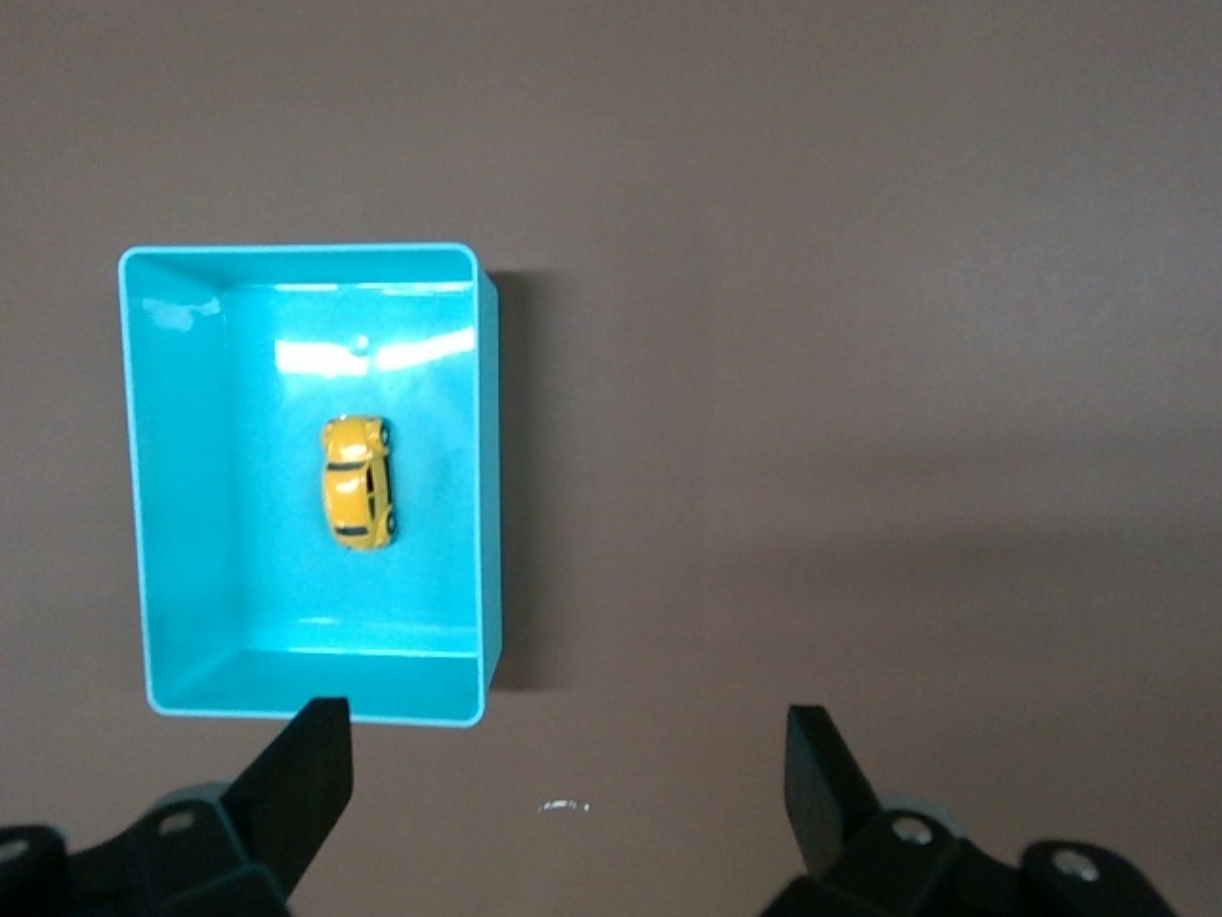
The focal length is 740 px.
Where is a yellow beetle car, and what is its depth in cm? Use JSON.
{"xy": [358, 505], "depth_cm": 56.0}
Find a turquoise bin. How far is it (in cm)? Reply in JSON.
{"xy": [252, 342], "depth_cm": 58.6}
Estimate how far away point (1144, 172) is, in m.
0.529
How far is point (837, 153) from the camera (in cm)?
54.0
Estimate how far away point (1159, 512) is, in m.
0.555
